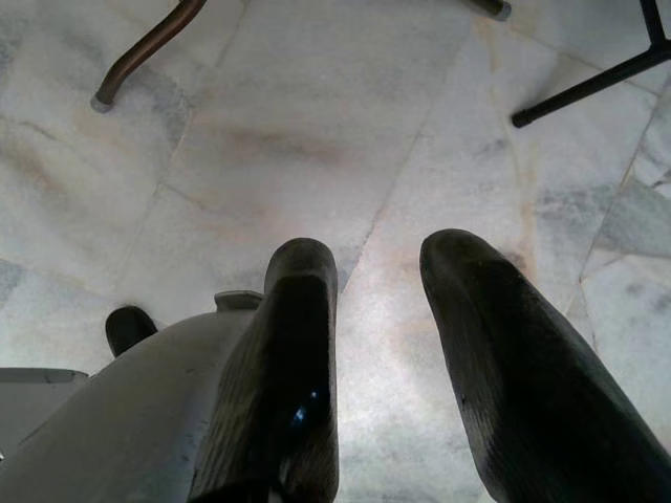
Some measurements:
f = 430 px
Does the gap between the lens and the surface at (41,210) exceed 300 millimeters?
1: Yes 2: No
1: Yes
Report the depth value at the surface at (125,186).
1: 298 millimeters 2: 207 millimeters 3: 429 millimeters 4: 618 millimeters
4: 618 millimeters
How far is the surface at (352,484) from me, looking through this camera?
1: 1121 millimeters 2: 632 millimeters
2: 632 millimeters
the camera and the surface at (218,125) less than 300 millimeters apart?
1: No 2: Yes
1: No
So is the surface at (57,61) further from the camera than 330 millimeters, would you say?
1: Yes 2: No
1: Yes
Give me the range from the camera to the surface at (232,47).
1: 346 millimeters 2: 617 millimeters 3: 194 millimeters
2: 617 millimeters
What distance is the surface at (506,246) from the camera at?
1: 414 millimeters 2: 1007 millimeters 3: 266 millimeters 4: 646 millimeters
4: 646 millimeters
